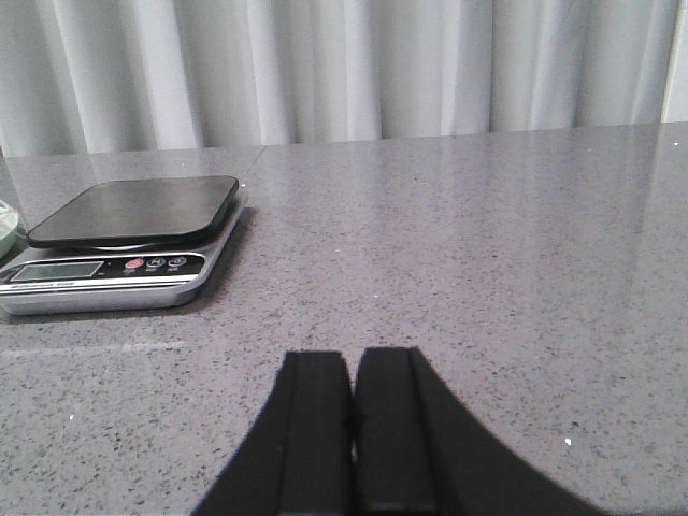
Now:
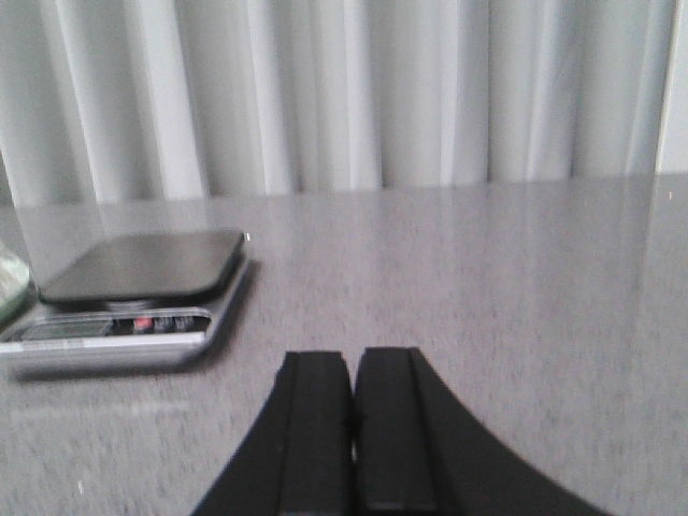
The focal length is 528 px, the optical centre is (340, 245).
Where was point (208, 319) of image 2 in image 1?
[201, 261]
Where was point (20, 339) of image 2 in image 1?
[10, 281]
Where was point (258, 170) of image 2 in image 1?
[253, 120]
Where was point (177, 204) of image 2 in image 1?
[171, 154]
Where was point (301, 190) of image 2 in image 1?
[298, 142]
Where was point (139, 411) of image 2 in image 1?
[131, 347]
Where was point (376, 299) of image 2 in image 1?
[374, 243]
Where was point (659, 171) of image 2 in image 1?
[665, 122]
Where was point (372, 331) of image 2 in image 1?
[370, 274]
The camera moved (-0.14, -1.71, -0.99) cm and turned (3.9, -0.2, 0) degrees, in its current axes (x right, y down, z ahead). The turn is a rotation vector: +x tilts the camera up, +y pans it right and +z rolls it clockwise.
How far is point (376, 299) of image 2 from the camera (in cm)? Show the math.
Match in image 1: (374, 243)
Lens distortion: small
Without the rotation = (374, 243) rotated by (-3.9, 0.2, 0) degrees = (376, 279)
Parallax in y = 279 − 299 = -20 px
Pixels from centre = 279 − 245 = 34 px
Depth = (focal length × move down − pixels from centre × move ahead) ÷ parallax = (528 × (-1.71) − 34 × (-0.99)) ÷ (-20) = (-902.88 − (-33.66)) ÷ (-20) = -869.22 ÷ (-20) = 43.5 cm
